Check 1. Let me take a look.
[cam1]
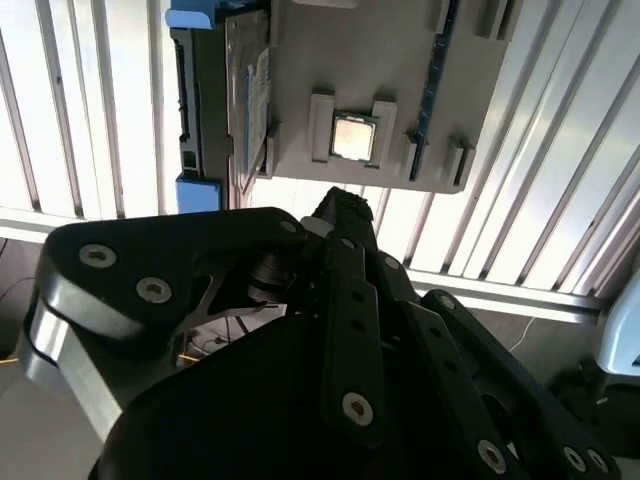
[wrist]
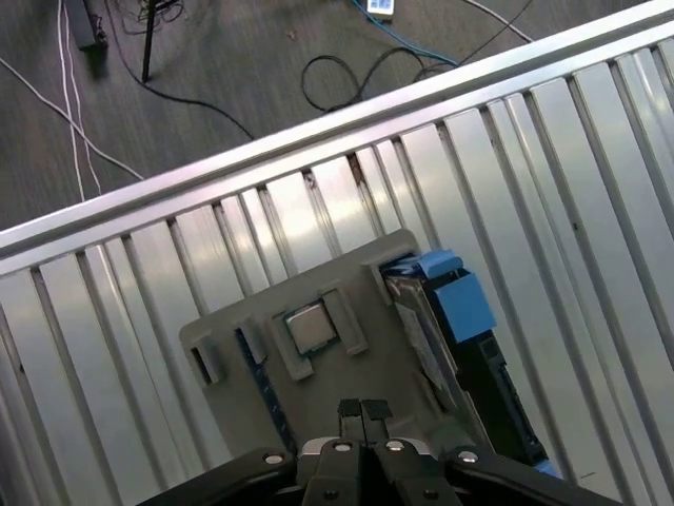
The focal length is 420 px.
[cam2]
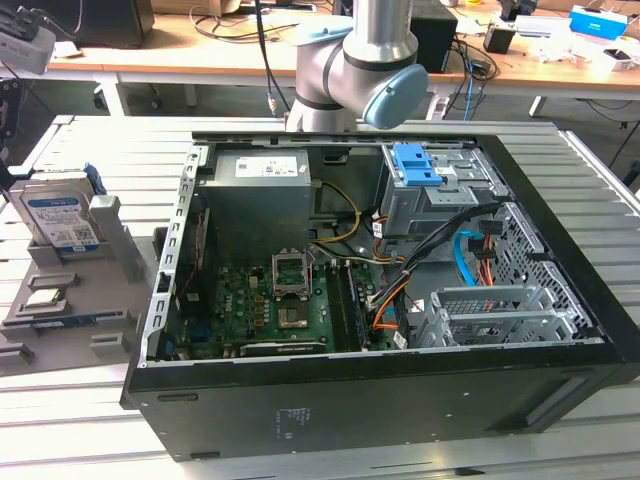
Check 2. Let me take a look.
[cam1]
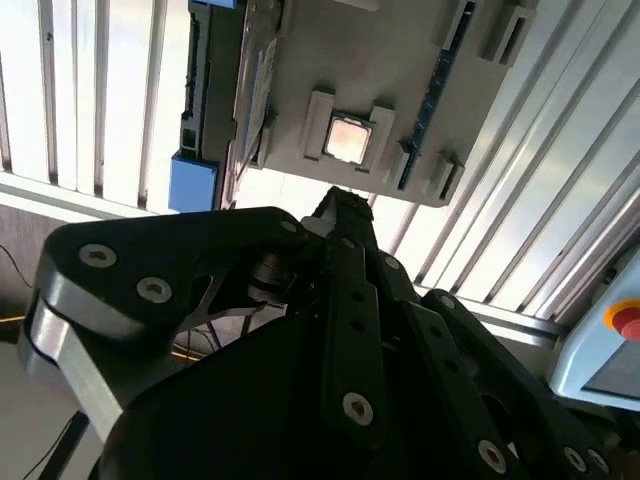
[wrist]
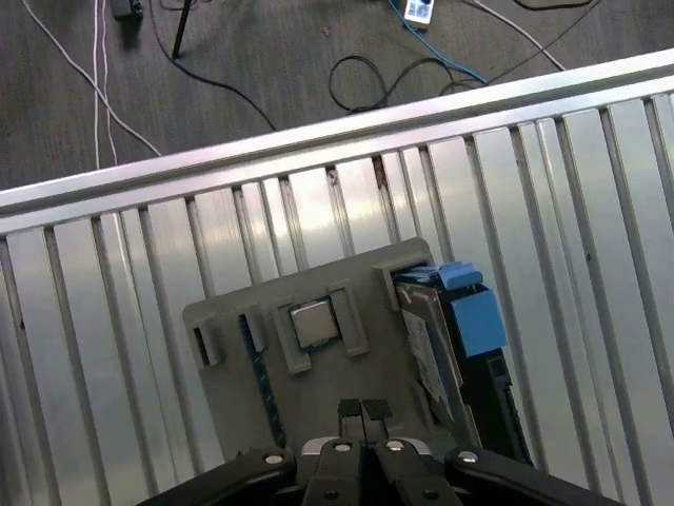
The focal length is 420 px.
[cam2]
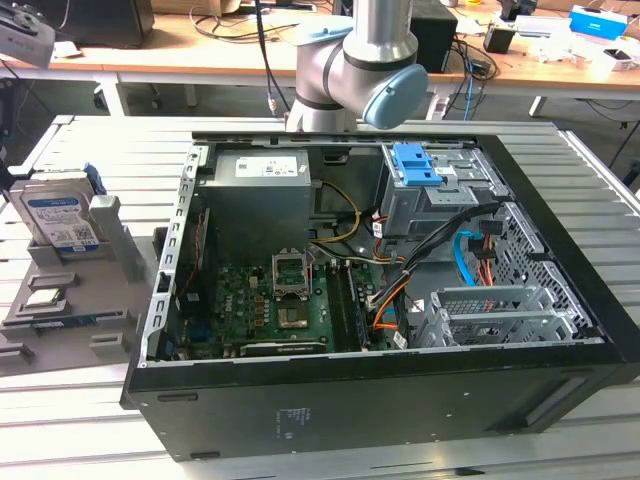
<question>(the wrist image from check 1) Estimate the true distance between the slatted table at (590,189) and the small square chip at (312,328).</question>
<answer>About 10.4 inches</answer>
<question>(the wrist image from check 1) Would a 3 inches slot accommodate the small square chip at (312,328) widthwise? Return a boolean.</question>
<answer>True</answer>
